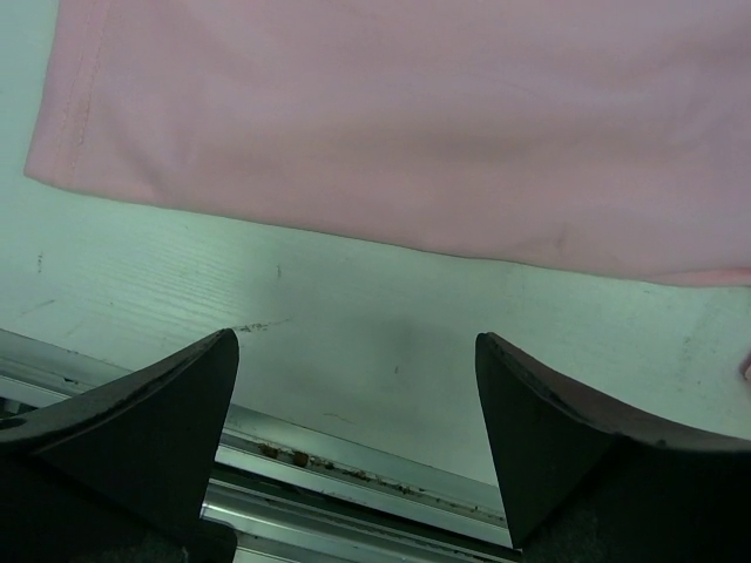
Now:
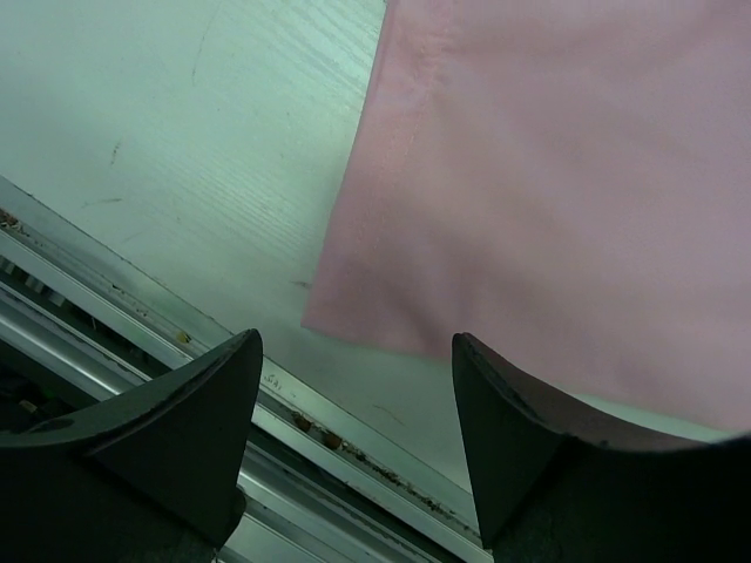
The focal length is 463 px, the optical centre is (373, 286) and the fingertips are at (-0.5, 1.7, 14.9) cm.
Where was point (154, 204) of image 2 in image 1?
[86, 297]
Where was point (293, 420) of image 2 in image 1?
[261, 451]
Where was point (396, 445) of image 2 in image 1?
[355, 445]
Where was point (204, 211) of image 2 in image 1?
[133, 291]
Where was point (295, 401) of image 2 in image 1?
[257, 434]
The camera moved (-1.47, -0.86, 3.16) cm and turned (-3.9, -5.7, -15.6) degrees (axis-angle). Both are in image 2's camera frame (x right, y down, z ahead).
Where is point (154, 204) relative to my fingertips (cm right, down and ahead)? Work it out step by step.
In image 1: (86, 297)
Lens distortion: small
Without the rotation = (86, 297) rotated by (3.9, 5.7, 15.6) degrees = (156, 198)
Shift in y = 198 − 204 = -6 px, too small to triangulate
Depth by eye ≈ 17.8 cm
Right of the camera = (x − centre x) × depth ÷ focal length = (154 − 373) × 17.8 ÷ 463 = -8.4 cm
Down from the camera = (y − centre y) × depth ÷ focal length = (204 − 286) × 17.8 ÷ 463 = -3.2 cm
Offset = (right, down, depth) − fingertips = (-8.4, -3.2, 17.8) − (-0.5, 1.7, 14.9) = (-7.9, -4.9, 2.9) cm
Between the fingers? no
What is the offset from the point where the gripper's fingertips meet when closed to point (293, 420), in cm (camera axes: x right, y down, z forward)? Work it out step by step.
In image 1: (261, 451)
Lens distortion: small
Without the rotation = (261, 451) rotated by (3.9, 5.7, 15.6) degrees = (276, 385)
Shift in y = 385 − 420 = -35 px
Pixels from centre = 385 − 286 = 99 px
Depth = (focal length × move down − pixels from centre × move ahead) ÷ shift = (463 × (-0.86) − 99 × 3.16) ÷ (-35) = (-398.18 − 312.84) ÷ (-35) = -711.02 ÷ (-35) = 20.3 cm
Right of the camera = (x − centre x) × depth ÷ focal length = (293 − 373) × 20.3 ÷ 463 = -3.5 cm
Down from the camera = (y − centre y) × depth ÷ focal length = (420 − 286) × 20.3 ÷ 463 = 5.9 cm
Offset = (right, down, depth) − fingertips = (-3.5, 5.9, 20.3) − (-0.5, 1.7, 14.9) = (-3.0, 4.2, 5.4) cm
Between the fingers? no
